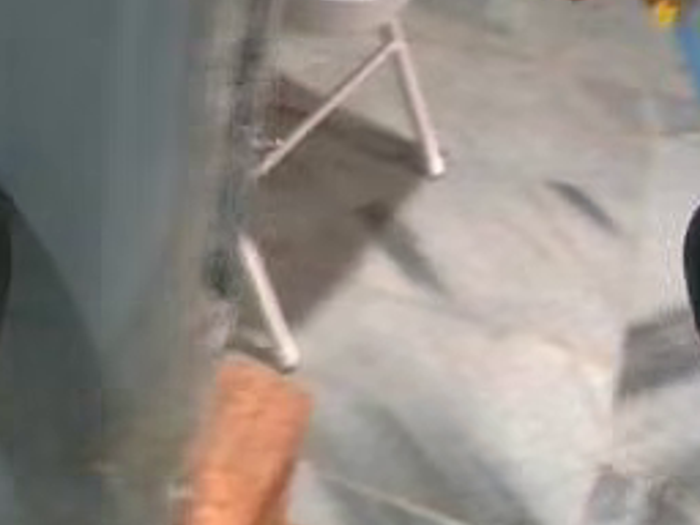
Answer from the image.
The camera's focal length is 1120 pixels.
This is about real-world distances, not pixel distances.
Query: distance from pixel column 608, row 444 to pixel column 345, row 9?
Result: 53.3 cm
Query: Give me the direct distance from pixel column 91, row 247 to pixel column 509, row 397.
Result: 110.9 cm
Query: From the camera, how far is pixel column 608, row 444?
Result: 116.8 cm
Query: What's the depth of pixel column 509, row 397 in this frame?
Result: 119.0 cm
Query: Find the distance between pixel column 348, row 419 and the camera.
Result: 113.1 cm
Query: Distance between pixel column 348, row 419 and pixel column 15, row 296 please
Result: 103.5 cm
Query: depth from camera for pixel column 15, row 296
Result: 10.7 cm
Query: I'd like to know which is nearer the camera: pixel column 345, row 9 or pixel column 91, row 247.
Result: pixel column 91, row 247
